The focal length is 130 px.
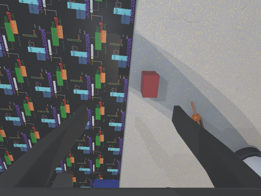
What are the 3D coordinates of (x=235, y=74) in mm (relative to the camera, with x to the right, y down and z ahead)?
(211, -48, 267)

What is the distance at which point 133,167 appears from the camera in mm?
356

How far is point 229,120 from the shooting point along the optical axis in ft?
1.02

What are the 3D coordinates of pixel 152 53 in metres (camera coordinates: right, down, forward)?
(0.040, -0.081, 0.245)

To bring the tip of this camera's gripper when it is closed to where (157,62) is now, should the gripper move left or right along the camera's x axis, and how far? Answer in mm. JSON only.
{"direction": "right", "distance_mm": 51}

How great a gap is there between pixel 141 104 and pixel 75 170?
1459mm

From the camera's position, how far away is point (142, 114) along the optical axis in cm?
29.4

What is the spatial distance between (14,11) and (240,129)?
1.27 meters

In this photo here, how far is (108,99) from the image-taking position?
1093 mm

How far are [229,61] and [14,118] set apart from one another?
57.95 inches

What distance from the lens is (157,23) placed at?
8.92 inches

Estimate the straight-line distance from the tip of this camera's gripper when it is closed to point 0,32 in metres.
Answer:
1.20

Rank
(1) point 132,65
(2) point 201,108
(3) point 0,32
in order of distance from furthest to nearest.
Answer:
(3) point 0,32
(2) point 201,108
(1) point 132,65

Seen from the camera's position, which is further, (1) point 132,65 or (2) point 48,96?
(2) point 48,96

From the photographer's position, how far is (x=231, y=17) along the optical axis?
22.8cm

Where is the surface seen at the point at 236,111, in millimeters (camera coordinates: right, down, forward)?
(240, 32, 302)

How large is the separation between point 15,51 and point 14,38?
0.267ft

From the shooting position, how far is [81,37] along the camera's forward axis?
905 mm

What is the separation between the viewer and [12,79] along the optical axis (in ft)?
3.26

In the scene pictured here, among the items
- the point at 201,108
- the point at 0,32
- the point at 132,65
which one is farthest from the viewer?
the point at 0,32

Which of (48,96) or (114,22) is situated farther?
(48,96)

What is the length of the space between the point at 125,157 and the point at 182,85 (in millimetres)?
225

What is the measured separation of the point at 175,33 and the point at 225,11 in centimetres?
8.7

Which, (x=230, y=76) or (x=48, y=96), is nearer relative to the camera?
(x=230, y=76)

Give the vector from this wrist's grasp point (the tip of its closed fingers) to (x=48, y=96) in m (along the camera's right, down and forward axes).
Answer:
(-0.651, -0.033, 0.900)

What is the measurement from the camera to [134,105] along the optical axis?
28.5 centimetres
